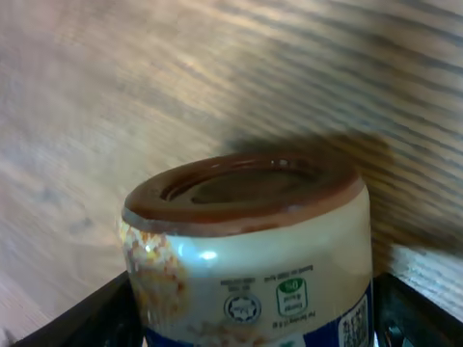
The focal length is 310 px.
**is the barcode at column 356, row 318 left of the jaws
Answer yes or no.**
no

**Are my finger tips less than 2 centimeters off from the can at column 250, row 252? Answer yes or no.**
no

